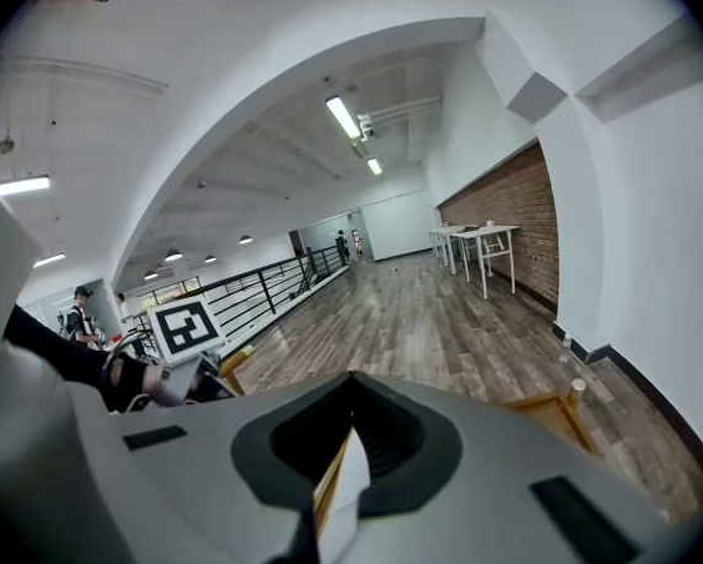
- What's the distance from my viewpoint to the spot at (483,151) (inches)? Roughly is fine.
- 64 inches
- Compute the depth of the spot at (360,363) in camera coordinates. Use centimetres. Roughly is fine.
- 152 centimetres
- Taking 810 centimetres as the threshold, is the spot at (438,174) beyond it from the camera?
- no
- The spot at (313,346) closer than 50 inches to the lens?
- no
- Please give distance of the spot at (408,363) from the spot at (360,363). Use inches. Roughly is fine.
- 16 inches
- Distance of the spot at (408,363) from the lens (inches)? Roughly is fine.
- 53 inches
